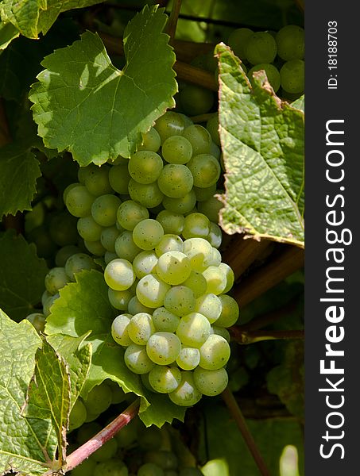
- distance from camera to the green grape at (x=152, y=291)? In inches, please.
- approximately 18.6 inches
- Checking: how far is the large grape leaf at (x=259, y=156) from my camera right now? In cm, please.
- approximately 45.0 centimeters
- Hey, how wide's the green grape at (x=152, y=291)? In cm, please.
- approximately 1.5 centimeters
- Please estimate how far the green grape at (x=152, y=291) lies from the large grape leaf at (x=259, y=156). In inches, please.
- approximately 3.0 inches
